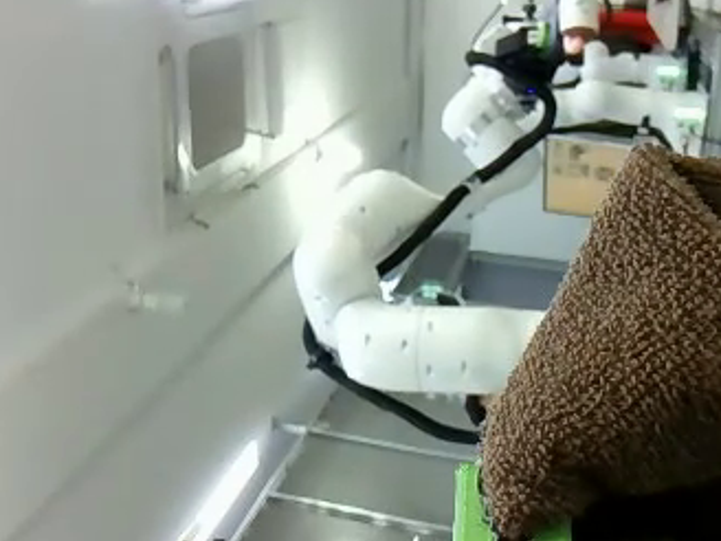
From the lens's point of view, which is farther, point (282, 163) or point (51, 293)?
point (282, 163)

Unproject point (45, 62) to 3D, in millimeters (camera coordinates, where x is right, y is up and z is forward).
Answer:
(-949, 627, 2239)

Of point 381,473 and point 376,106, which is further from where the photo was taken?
point 376,106

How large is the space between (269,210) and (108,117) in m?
1.387

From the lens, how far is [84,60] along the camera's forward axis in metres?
2.414

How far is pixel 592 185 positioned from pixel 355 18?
2091 millimetres

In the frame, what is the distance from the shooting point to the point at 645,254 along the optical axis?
11.1cm

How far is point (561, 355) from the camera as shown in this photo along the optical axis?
0.115 m

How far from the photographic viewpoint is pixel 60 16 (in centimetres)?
226.9

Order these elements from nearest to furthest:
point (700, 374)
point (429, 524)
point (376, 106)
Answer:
point (700, 374) → point (429, 524) → point (376, 106)

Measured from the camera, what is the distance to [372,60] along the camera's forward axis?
5.061 meters

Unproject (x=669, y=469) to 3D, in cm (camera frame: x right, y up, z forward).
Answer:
(4.6, -2.9, 11.0)

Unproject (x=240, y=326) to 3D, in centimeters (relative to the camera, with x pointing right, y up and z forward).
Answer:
(-56.2, -26.3, 372.9)

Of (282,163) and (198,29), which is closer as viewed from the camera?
(198,29)

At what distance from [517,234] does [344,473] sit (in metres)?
2.600

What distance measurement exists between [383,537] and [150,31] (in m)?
2.634

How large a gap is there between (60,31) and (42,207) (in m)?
0.545

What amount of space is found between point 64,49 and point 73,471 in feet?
4.632

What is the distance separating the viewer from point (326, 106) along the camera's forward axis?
441.9cm

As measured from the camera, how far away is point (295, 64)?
3.945 metres

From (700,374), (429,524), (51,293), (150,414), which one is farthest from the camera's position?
(429,524)

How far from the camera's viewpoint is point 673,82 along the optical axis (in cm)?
252.4

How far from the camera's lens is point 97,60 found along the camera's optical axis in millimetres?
2473
